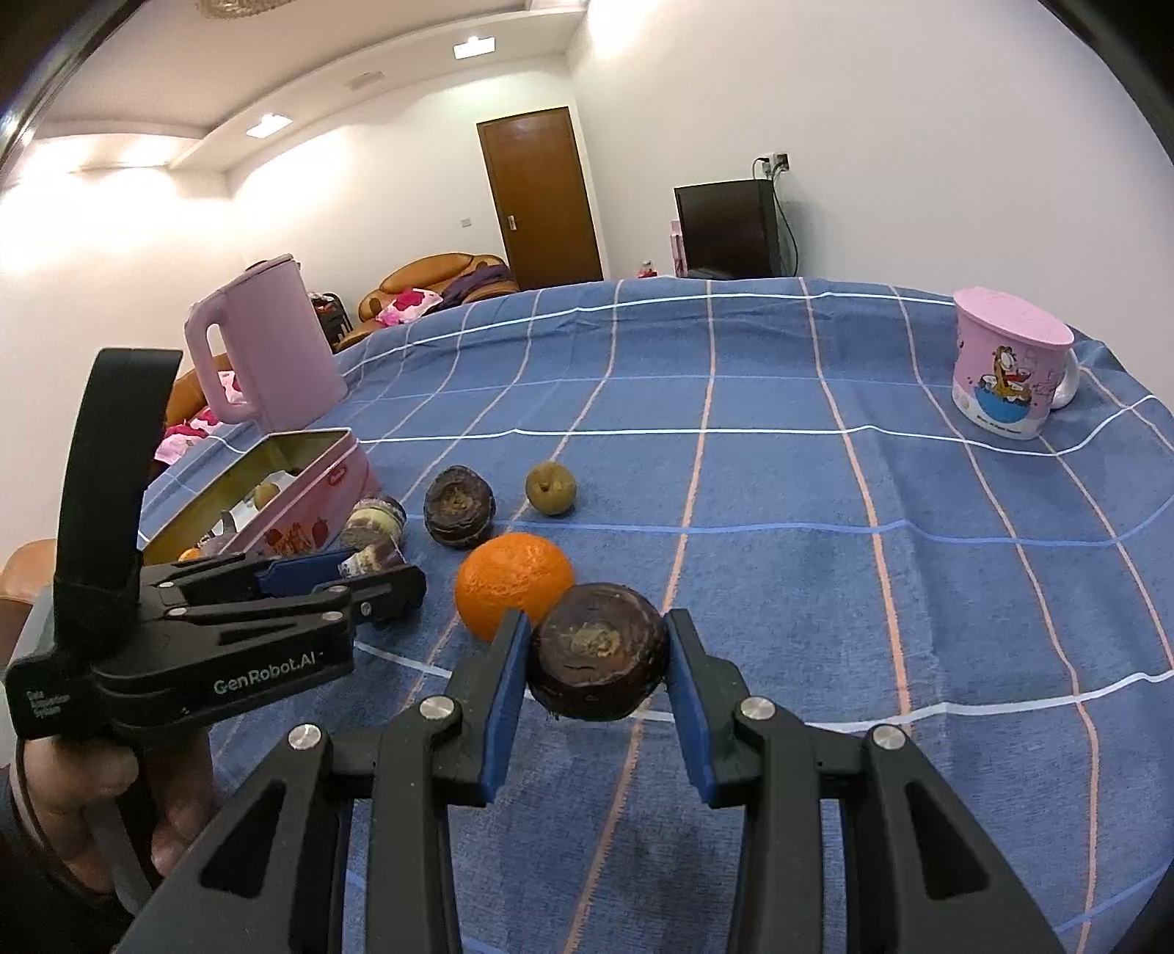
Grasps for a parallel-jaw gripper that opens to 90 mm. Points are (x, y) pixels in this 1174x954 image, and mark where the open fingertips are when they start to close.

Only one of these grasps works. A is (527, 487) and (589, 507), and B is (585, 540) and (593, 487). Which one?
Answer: A

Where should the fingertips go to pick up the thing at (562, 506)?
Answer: [[519, 499], [594, 491]]

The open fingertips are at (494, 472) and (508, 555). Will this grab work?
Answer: No

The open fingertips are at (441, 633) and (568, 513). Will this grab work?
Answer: No

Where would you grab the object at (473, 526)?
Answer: [[412, 542], [515, 495]]

